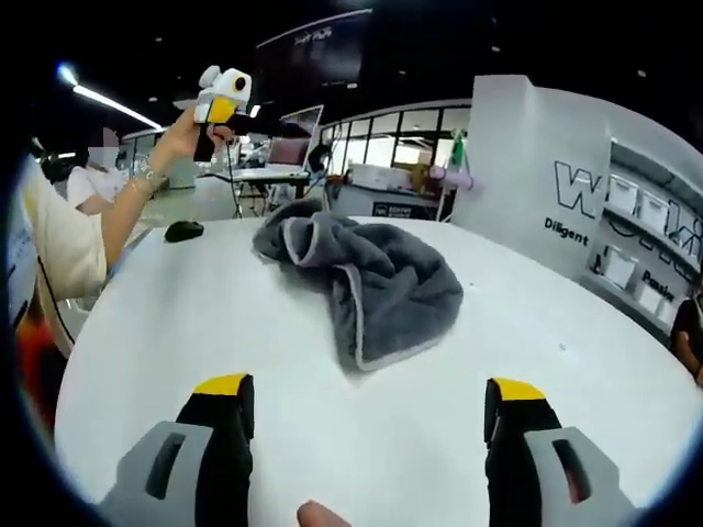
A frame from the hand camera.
Input: depth from camera for the point at (421,255)
Answer in cm. Answer in JSON.
Output: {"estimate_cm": 31.3}
Input: Depth to the point at (478,357), please. Answer in cm. Answer in JSON.
Output: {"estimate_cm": 22.3}
Input: Depth to the point at (247,227), please. Answer in cm. Answer in JSON.
Output: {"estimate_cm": 51.8}
Input: Distance of the point at (257,403) from the lens in cm? Answer in JSON.
Output: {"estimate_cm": 13.9}
Input: Of the two, the point at (544,154) and the point at (481,288), which one is farther back? Answer in JSON.
Output: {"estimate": "point at (544,154)"}
Input: If I'm looking through this camera, how far away is the point at (343,369) in cm? Answer in JSON.
Output: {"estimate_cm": 18.9}
Input: Based on this photo, what's the distance between the point at (247,227) and the point at (544,154) in cm? Answer in JSON.
Output: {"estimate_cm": 271.5}
